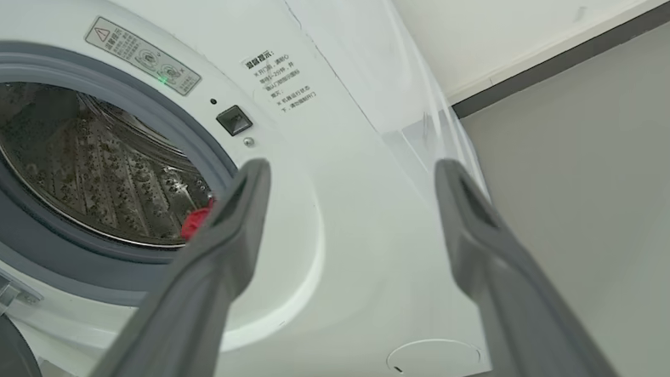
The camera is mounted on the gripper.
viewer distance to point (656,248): 21.9 inches.
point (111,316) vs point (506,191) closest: Point (111,316).
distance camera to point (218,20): 10.6 inches.
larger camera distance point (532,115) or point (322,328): Point (532,115).
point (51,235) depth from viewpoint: 21.7 inches.
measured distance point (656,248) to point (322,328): 18.0 inches.
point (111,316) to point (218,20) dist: 18.3 inches.
